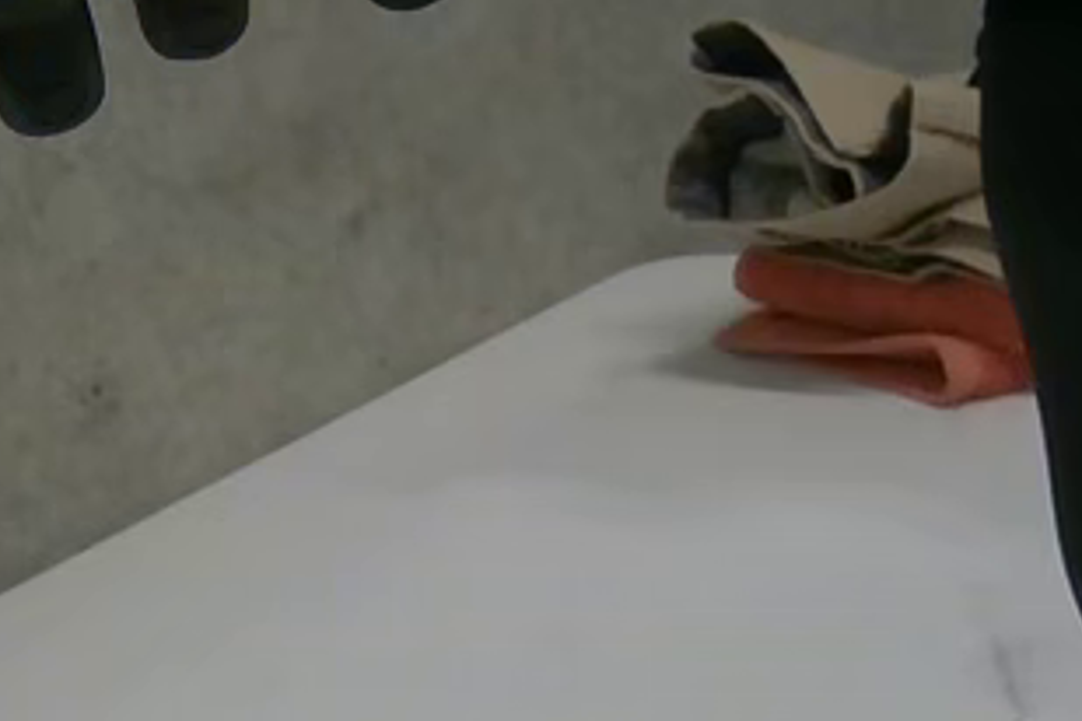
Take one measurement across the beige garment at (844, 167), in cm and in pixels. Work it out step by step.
Physical span ≈ 8.7 cm
Edges: (822, 256), (871, 66)
Apparent span = √((871 − 822)² + (256 − 66)²) = 196 px
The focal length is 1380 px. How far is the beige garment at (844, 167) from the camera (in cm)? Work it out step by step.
Distance = focal length × physical span ÷ apparent span = 1380 × 8.7 ÷ 196 = 61.3 cm
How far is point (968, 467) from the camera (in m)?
0.536
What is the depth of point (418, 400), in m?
0.838
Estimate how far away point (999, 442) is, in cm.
54.8
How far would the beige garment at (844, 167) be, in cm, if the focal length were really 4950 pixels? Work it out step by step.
Distance = focal length × physical span ÷ apparent span = 4950 × 8.7 ÷ 196 = 219.7 cm
